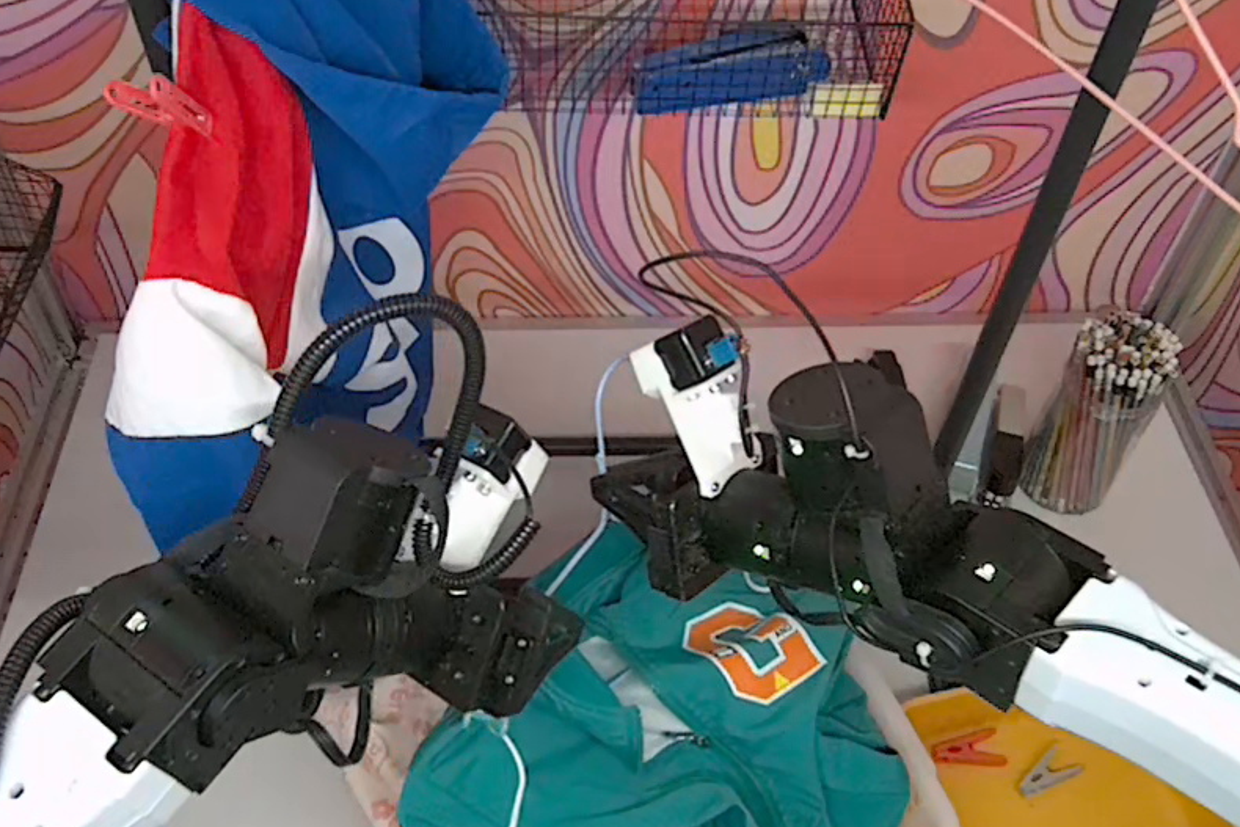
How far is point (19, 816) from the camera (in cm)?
42.4
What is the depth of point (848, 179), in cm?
114.3
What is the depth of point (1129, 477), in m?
1.06
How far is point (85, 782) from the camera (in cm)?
42.4
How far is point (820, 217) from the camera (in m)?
1.18
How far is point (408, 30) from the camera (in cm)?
71.8
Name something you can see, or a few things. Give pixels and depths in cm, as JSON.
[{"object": "red clothespin on pink jacket", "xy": [964, 750], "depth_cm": 91.6}, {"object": "cup of pencils", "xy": [1121, 366], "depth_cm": 94.7}, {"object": "red clothespin on blue jacket", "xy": [160, 104], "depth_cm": 54.3}, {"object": "blue object in back basket", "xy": [751, 63], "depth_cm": 92.1}]
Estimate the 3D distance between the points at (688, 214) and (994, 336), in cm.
39.3
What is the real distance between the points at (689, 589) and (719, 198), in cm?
61.4
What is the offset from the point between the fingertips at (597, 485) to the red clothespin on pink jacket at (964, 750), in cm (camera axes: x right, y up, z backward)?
29.8, -21.9, -19.6
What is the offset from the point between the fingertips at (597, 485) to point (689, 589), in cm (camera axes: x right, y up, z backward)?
4.9, -5.4, 8.0
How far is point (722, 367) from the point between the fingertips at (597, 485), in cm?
13.7
